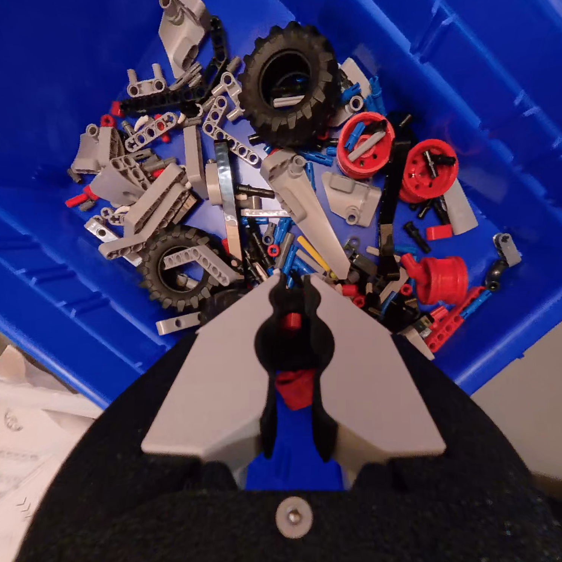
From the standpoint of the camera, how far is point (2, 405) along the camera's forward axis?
0.741ft

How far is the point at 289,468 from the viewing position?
16.3cm

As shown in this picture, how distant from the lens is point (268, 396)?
7.3 cm

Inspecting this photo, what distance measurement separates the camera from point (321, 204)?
8.16 inches

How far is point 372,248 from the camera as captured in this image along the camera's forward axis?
20.3 centimetres

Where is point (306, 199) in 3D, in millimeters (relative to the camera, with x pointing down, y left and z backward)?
(-51, -17, -200)

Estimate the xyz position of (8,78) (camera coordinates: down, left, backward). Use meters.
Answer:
(-0.094, 0.127, -0.160)

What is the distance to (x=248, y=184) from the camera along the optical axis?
210mm

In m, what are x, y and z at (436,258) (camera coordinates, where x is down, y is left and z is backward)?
(-0.015, -0.106, -0.203)

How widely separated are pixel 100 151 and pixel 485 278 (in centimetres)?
25.9

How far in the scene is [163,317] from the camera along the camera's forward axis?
0.641 ft

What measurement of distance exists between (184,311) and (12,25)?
153 millimetres

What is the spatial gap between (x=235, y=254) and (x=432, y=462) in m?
0.17

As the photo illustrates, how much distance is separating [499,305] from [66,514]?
21.7 cm

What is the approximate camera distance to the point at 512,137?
0.14 m

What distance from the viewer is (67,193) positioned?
8.81 inches

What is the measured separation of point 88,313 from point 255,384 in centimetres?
12.6

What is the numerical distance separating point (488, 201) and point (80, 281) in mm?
242
